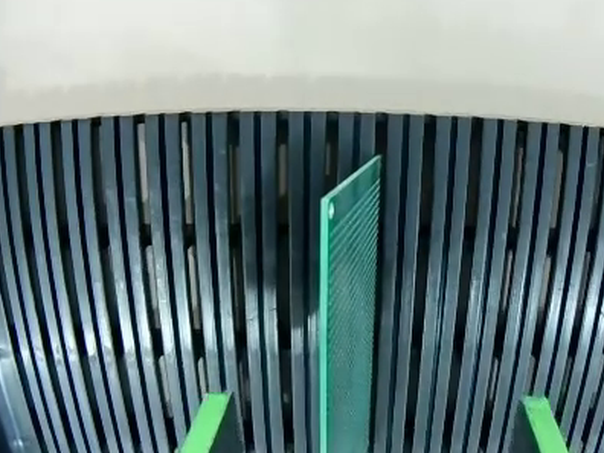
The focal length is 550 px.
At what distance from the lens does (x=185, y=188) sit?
18.3cm

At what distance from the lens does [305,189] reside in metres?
0.180

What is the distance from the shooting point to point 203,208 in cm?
18.0

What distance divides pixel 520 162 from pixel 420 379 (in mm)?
87

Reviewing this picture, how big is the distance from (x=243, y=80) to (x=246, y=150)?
33 mm

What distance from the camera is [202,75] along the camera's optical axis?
192 mm

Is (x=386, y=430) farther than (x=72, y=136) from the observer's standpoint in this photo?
Yes

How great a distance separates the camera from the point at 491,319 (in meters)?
0.188

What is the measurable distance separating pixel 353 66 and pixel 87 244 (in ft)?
0.370

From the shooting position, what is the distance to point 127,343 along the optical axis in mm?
194

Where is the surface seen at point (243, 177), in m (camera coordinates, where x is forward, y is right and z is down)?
(0.177, -0.019, -0.016)

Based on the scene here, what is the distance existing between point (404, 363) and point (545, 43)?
0.131 meters

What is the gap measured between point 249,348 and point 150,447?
0.065 meters

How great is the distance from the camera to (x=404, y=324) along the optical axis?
0.188 meters

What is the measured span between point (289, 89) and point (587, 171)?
11.0cm

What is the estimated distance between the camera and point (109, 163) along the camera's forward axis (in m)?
0.177

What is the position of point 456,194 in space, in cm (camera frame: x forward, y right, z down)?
(17.6, 5.1, -1.1)

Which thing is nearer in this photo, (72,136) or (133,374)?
(72,136)

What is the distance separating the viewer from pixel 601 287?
18.6 cm

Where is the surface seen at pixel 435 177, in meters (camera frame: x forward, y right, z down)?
(0.175, 0.043, -0.016)
